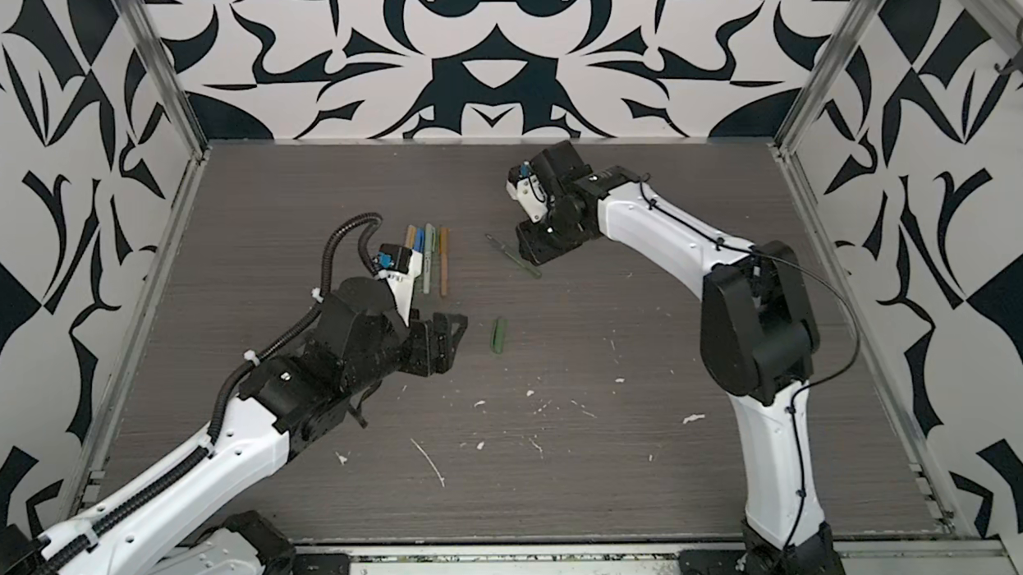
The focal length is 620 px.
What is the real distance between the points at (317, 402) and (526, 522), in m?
0.399
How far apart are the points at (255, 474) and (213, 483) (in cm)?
4.2
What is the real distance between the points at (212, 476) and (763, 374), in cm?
48.2
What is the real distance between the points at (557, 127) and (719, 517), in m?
0.754
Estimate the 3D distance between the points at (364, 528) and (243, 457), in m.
0.365
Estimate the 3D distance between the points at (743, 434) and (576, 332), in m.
0.363
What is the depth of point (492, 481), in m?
0.836
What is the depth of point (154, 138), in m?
1.128
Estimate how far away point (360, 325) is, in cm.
59.4
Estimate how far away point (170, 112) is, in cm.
120.2
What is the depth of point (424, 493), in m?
0.823
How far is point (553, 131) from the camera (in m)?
1.276
